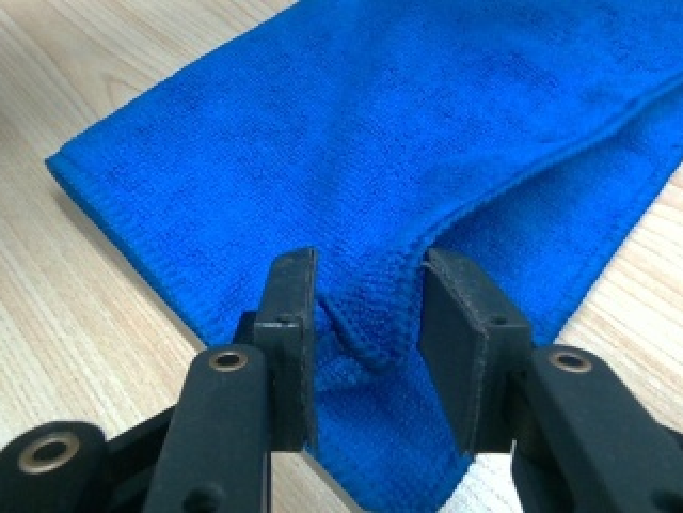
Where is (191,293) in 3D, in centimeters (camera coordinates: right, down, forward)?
(-4.1, 1.0, 12.4)

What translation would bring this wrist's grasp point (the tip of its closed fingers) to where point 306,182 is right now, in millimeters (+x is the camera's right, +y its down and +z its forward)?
(-18, -31, 42)

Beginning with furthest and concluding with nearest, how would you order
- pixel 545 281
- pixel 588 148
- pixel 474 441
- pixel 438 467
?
pixel 588 148 → pixel 545 281 → pixel 438 467 → pixel 474 441

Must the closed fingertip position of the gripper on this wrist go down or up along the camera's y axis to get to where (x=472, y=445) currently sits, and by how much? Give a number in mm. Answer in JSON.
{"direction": "down", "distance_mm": 24}

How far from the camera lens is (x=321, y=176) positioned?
0.16 metres

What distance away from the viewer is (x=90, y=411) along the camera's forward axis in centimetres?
12.5

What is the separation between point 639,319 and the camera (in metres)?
0.14

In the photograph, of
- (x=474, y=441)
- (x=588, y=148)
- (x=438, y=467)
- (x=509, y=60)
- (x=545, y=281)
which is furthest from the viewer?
(x=509, y=60)

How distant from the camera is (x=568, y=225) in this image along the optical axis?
0.481 feet

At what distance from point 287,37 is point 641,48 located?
14.2 cm

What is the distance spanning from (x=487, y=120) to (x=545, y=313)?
3.15 inches

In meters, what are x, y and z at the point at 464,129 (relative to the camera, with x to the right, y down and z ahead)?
(0.044, -0.046, 0.168)

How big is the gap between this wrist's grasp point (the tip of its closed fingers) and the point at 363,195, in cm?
4.6

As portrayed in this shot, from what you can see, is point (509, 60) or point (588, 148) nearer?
point (588, 148)

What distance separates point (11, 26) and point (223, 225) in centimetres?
15.4

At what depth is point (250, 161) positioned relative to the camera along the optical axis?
0.16m

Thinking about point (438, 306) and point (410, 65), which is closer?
point (438, 306)

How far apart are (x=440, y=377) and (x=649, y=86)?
15.7cm

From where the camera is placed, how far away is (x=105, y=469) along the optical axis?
0.06 meters

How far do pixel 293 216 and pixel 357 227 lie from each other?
0.02 metres

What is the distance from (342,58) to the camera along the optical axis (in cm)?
18.3

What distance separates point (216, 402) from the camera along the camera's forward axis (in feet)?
0.20

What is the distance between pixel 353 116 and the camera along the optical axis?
16.9 centimetres

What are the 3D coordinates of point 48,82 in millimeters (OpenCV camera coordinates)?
(-119, -71, 184)

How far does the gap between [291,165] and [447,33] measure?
91 millimetres

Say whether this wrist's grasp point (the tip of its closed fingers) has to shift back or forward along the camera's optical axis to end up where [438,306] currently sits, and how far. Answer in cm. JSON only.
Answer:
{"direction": "back", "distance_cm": 2.4}

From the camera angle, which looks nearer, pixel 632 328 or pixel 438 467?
pixel 438 467
